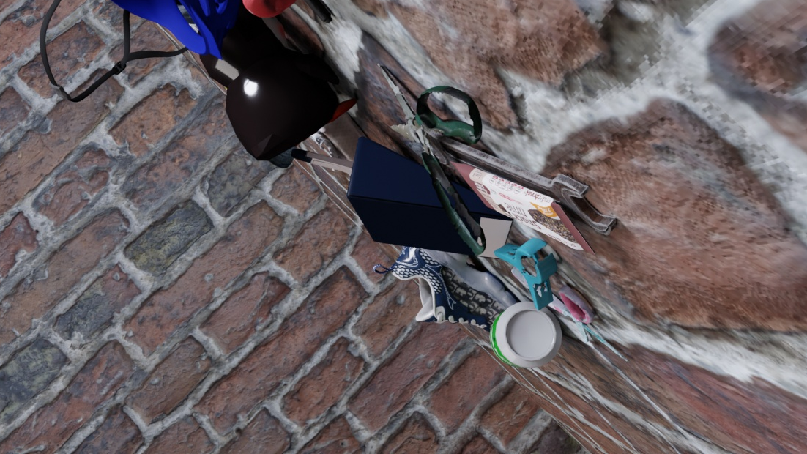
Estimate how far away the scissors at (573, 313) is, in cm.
78.2
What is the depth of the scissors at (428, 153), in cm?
57.6
